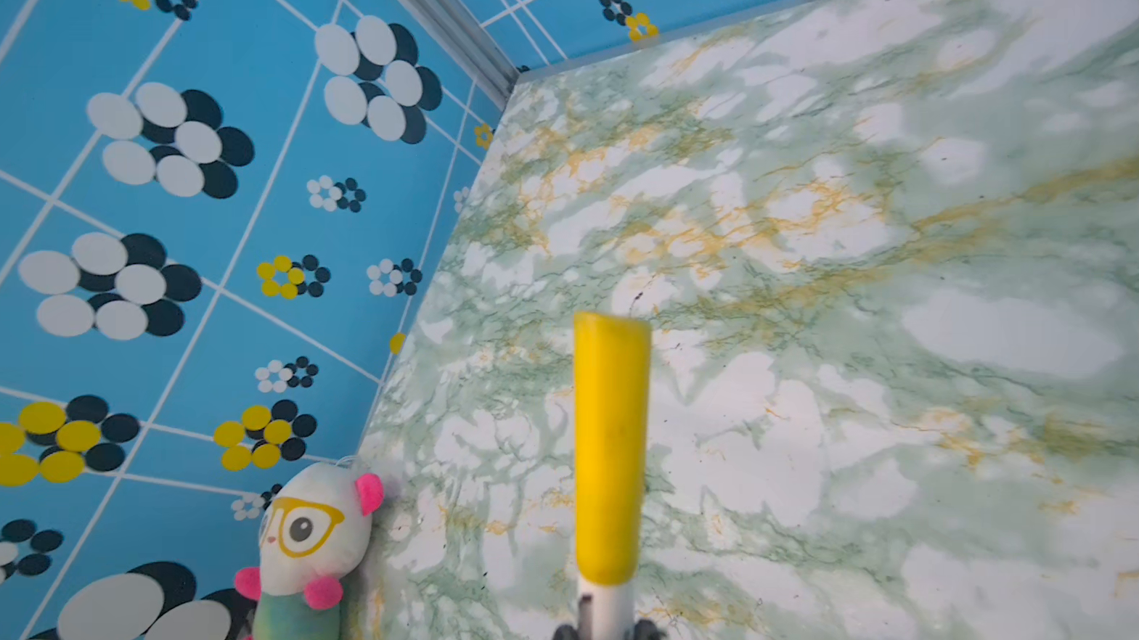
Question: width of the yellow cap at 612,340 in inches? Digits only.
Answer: 0.4

